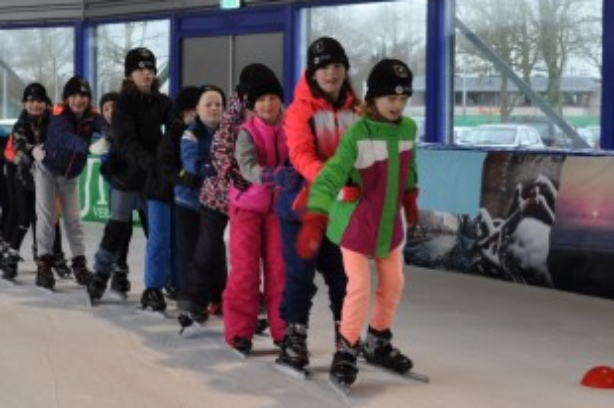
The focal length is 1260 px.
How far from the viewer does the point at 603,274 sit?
8.29 meters

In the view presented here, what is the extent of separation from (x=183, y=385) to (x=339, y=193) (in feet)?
3.53

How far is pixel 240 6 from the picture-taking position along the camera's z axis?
14.4m

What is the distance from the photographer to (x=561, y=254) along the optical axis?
8.63 m

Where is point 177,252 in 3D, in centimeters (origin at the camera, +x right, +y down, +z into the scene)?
(-80, 30, 777)

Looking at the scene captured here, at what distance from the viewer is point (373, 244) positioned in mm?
5559

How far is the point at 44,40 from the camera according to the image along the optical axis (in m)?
17.1

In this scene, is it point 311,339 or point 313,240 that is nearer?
point 313,240

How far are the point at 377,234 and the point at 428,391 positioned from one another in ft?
2.31

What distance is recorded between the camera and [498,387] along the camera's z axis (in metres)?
5.61

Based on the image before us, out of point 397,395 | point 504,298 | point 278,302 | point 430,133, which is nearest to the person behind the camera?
point 397,395

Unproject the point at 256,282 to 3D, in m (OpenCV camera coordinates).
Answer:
(-0.26, 0.39, 6.34)

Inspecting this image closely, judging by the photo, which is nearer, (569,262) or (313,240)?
(313,240)

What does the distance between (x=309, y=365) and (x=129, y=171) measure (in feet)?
6.99

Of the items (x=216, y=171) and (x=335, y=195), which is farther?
(x=216, y=171)

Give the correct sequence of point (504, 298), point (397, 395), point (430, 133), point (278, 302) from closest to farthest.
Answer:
point (397, 395)
point (278, 302)
point (504, 298)
point (430, 133)

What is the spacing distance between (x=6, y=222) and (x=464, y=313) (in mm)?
3483

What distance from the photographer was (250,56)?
14.6 m

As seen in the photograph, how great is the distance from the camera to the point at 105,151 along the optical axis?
308 inches

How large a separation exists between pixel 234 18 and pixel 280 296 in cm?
864

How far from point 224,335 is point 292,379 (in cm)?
99

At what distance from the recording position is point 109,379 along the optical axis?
5512 mm

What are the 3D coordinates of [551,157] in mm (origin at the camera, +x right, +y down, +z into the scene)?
(1673, -324, 8866)
